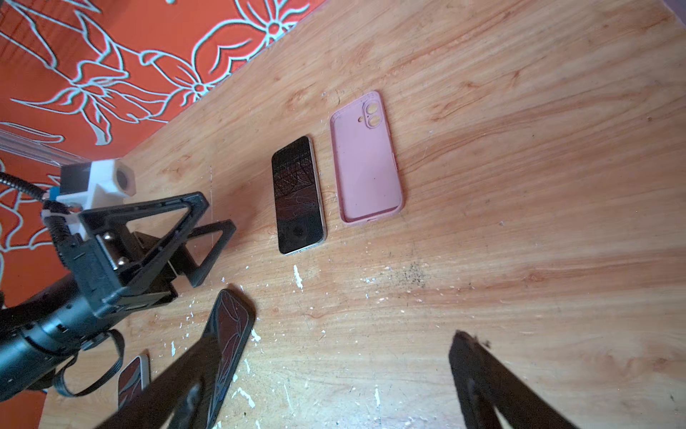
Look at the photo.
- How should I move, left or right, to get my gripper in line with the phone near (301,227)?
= left
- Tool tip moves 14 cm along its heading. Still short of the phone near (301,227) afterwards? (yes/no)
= Yes
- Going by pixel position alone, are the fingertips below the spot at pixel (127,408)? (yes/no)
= No
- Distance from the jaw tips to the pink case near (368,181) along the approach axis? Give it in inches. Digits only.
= 7.8
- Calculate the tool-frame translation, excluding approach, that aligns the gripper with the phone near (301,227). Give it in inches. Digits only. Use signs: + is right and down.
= (-1.6, 2.7)
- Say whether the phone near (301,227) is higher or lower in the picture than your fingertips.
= Higher
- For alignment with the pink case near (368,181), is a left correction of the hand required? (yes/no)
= No
